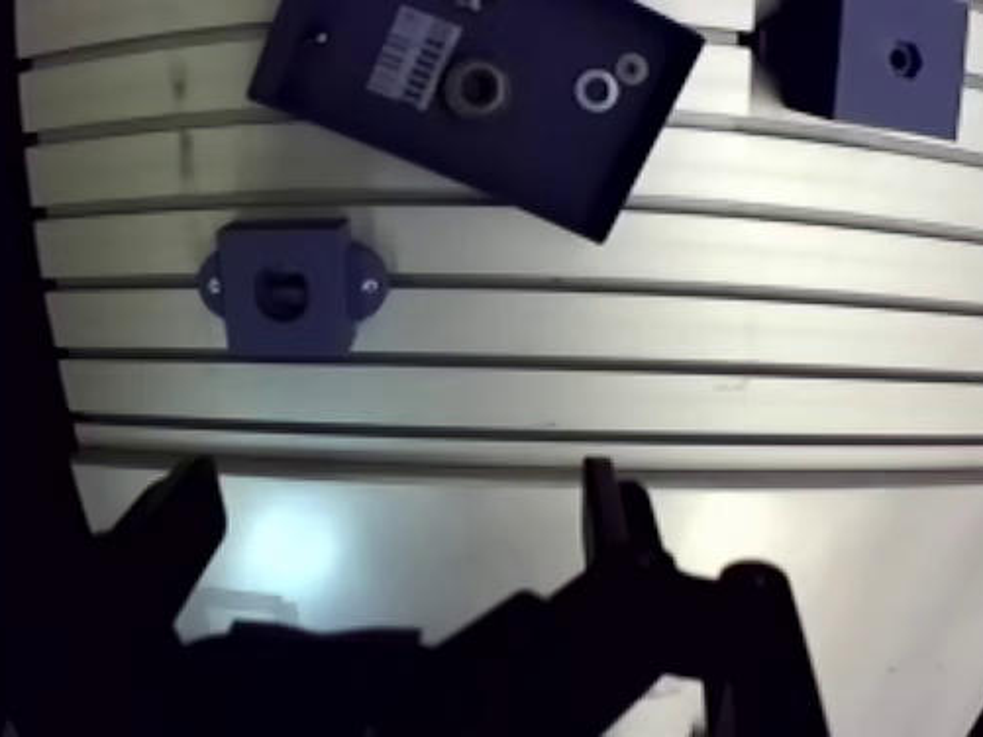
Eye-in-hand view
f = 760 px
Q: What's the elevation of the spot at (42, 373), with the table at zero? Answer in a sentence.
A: Its height is 1.8cm.
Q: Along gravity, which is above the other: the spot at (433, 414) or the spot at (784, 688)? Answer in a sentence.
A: The spot at (784, 688) is higher.
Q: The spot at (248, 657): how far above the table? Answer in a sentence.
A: Its height is 35.4cm.
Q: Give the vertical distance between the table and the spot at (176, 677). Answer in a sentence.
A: Its height is 35.9cm.
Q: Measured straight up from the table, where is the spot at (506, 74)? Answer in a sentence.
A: It's 1.6cm up.
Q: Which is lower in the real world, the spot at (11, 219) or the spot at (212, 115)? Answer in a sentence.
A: The spot at (212, 115) is lower.
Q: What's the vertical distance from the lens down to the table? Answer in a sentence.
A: The camera is at 42.4cm.
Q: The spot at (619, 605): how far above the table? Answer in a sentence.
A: Its height is 33.5cm.
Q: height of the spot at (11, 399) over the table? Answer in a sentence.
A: It's 5.7cm up.
